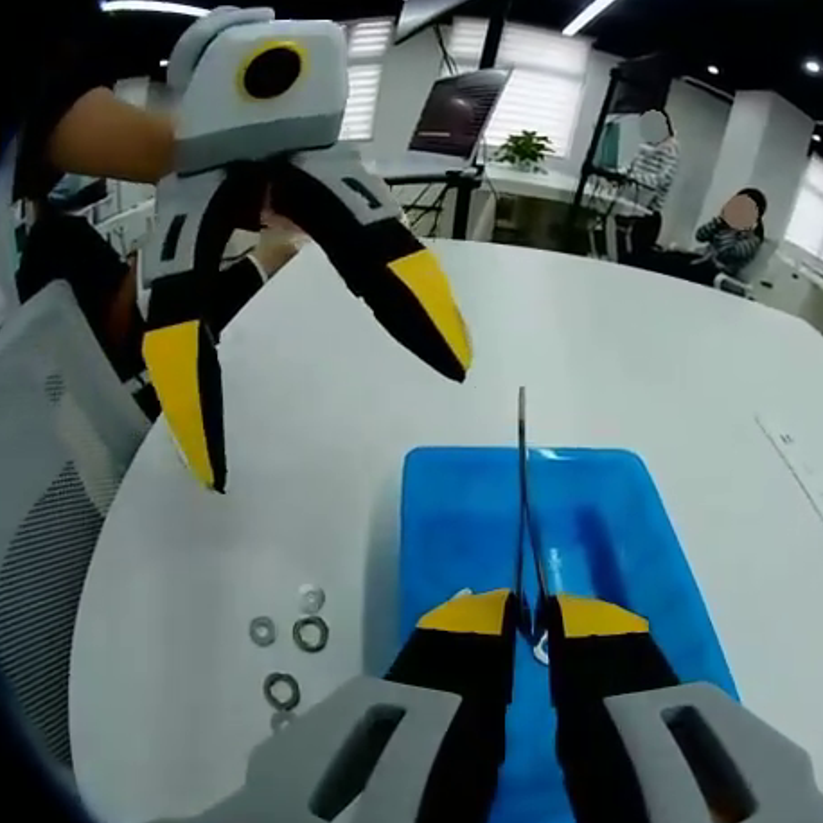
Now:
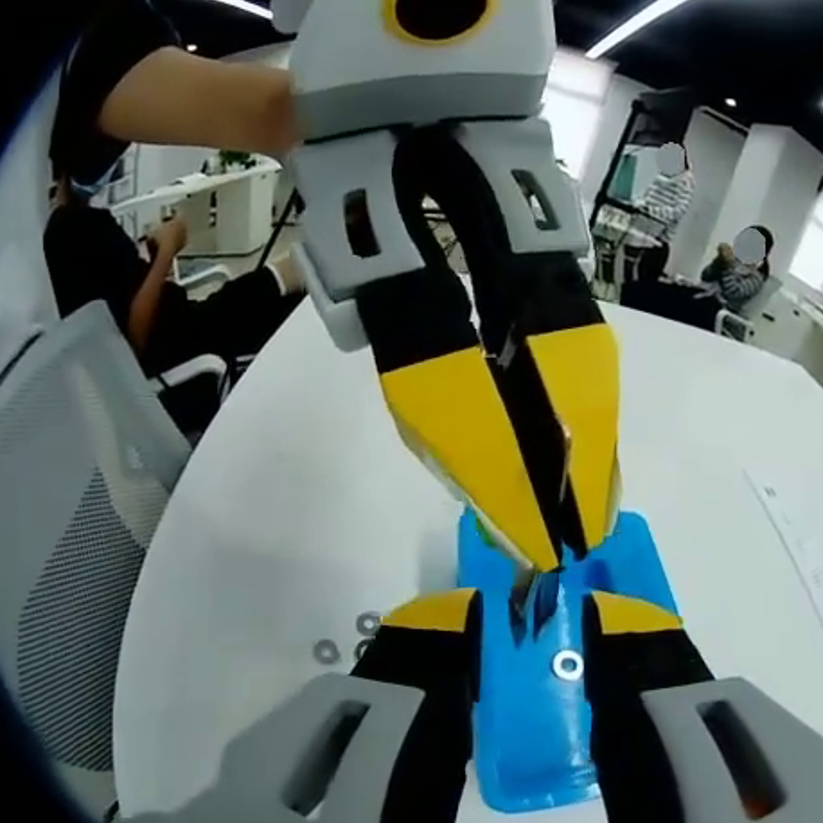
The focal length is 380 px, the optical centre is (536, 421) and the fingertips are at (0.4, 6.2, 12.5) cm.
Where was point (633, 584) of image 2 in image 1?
[636, 534]
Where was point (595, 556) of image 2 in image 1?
[582, 500]
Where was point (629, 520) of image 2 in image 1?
[623, 459]
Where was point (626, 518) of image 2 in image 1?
[619, 456]
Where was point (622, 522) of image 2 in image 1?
[614, 460]
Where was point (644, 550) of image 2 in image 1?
[644, 494]
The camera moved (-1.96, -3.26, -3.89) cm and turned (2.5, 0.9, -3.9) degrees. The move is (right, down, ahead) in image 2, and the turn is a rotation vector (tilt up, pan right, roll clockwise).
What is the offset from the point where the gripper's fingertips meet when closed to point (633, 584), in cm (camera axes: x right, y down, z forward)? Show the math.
Match in image 1: (636, 534)
Lens distortion: too large to triangulate
Depth: about 23.0 cm
Right of the camera: about 6.4 cm
Down from the camera: about 10.8 cm
Offset = (right, down, depth) - fingertips = (6.4, 10.8, 23.0) - (0.4, 6.2, 12.5) = (6.0, 4.6, 10.5) cm
Between the fingers? no
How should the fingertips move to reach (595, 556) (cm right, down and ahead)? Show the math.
Match in image 1: (582, 500)
Lens distortion: too large to triangulate
Depth: about 26.3 cm
Right of the camera: about 4.3 cm
Down from the camera: about 9.8 cm
Offset = (right, down, depth) - fingertips = (4.3, 9.8, 26.3) - (0.4, 6.2, 12.5) = (3.9, 3.6, 13.8) cm
Between the fingers? no
